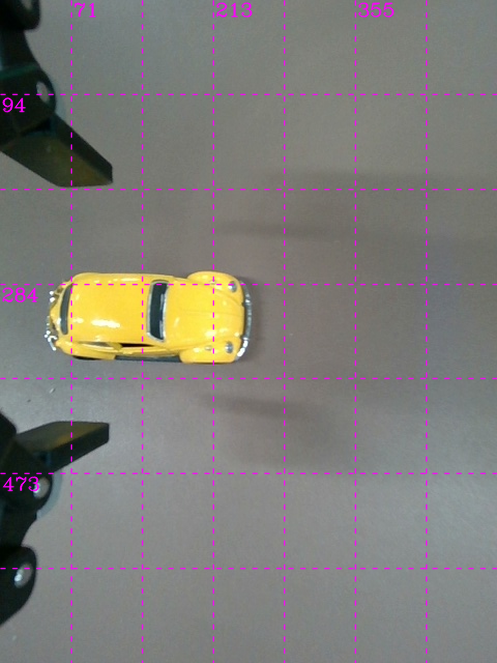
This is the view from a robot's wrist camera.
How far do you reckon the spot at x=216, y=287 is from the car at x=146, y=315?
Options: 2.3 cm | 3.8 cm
3.8 cm
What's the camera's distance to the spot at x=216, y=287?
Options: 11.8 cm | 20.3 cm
20.3 cm
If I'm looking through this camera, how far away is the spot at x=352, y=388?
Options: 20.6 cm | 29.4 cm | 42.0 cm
20.6 cm
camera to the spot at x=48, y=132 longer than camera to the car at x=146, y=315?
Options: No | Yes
No
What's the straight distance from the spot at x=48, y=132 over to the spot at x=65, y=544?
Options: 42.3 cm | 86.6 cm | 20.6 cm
20.6 cm
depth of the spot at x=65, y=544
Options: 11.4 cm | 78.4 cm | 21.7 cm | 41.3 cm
21.7 cm
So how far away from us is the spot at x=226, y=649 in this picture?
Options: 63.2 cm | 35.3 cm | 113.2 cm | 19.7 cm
19.7 cm
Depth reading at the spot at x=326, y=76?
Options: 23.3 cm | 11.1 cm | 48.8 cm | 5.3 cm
23.3 cm
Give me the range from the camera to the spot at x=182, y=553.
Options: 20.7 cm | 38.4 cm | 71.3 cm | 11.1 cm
20.7 cm
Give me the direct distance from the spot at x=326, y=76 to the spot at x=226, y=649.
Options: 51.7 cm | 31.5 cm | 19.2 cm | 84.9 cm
31.5 cm
